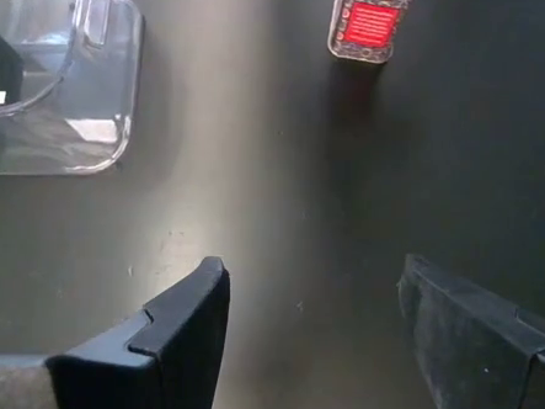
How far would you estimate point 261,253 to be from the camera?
26.1cm

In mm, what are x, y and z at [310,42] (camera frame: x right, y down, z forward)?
(29, -122, 301)

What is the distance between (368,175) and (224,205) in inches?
3.96

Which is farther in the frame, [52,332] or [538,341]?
[52,332]

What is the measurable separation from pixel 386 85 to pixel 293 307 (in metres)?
0.173

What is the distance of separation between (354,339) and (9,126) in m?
0.276

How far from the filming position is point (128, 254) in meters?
0.260

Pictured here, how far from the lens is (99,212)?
0.267 meters

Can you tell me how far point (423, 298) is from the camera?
0.090 metres

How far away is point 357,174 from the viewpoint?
27.5cm

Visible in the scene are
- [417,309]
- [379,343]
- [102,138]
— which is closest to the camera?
[417,309]

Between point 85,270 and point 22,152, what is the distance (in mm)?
96

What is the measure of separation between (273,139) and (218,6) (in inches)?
4.67

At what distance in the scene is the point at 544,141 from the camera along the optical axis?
11.10 inches

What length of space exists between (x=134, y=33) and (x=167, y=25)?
0.026 meters

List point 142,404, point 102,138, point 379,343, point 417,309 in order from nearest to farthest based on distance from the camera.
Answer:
1. point 142,404
2. point 417,309
3. point 379,343
4. point 102,138

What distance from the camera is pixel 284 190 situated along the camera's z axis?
0.891ft

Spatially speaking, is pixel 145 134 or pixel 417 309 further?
pixel 145 134

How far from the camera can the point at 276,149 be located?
27.9 centimetres

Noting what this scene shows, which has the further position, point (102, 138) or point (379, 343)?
point (102, 138)

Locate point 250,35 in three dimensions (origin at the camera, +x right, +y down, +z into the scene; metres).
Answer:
(-0.017, -0.128, 0.302)

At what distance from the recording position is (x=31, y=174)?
271mm

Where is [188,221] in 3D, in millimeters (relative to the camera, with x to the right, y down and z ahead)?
(-56, 11, 266)
